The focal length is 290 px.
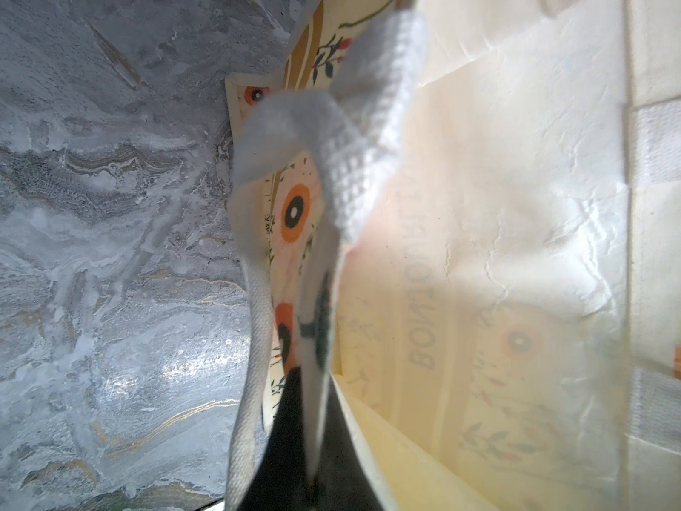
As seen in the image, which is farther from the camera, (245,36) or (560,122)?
(245,36)

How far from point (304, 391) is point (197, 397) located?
0.273 m

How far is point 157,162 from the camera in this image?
248mm

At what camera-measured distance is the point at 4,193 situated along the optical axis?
0.643ft

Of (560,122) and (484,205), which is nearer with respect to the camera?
(560,122)

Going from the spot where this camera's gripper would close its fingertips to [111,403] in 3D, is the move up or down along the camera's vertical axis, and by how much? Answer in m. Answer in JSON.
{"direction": "down", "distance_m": 0.080}

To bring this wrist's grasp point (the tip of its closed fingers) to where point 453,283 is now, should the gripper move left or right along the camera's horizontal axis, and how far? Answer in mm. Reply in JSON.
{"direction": "right", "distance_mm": 107}

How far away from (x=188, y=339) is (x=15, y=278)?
0.142m

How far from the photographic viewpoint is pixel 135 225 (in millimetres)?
243

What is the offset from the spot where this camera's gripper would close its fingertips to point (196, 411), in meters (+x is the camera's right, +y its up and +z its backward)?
(-0.138, -0.103, -0.191)

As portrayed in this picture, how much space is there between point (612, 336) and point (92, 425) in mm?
430

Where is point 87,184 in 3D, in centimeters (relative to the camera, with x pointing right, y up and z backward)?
(-21.8, 5.7, -22.2)

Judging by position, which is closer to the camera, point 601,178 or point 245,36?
point 601,178

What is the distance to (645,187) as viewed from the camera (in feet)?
0.638

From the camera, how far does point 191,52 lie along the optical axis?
25.4 cm

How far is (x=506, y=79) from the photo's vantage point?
0.178 m

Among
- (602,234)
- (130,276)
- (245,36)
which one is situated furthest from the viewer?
(245,36)

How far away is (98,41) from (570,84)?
354 mm

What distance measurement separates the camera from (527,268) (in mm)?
244

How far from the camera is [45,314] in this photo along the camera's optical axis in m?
0.216

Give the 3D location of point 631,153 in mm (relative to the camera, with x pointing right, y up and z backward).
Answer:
(175, 58, -189)

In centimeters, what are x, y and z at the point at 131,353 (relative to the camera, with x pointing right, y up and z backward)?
(-19.5, -8.5, -25.1)

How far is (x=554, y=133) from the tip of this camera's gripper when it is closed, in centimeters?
22.0

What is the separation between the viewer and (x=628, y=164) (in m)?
0.195

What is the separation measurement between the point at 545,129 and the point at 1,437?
1.512 ft

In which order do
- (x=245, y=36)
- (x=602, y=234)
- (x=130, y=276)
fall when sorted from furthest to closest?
(x=245, y=36)
(x=130, y=276)
(x=602, y=234)

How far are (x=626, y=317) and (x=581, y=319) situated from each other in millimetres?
27
